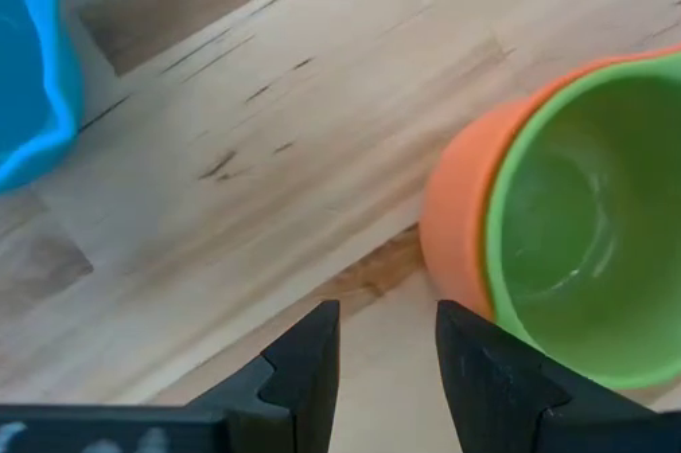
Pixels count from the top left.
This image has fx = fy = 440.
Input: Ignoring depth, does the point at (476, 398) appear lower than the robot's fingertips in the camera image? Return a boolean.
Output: True.
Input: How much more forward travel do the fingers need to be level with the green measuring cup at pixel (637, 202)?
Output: I'd say 4.1 centimeters.
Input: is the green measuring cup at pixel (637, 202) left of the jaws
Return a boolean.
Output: false
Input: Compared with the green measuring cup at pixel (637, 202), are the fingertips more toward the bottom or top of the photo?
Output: The fingertips are closer to the bottom edge than the green measuring cup at pixel (637, 202).
